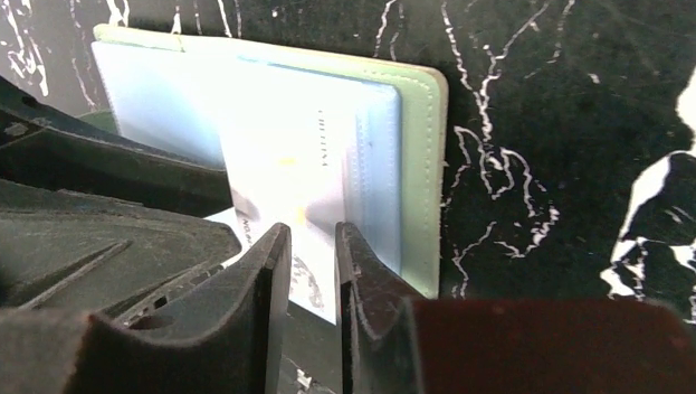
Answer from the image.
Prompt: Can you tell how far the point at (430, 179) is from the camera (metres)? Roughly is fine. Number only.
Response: 0.13

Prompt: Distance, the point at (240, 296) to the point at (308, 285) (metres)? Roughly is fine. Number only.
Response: 0.10

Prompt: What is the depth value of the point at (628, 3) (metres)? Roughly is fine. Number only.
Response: 0.09

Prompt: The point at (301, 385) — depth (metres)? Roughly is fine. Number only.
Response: 0.25

